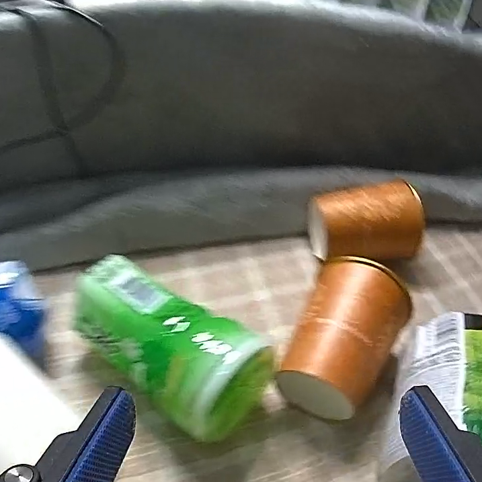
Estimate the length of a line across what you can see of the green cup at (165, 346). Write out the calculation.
Real span ≈ 5.7 cm
Endpoints: (139, 392), (191, 302)
Apparent span = √((191 - 139)² + (392 - 302)²) = 104 px
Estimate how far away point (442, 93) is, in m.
0.370
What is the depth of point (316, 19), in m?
0.284
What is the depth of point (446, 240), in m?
0.400
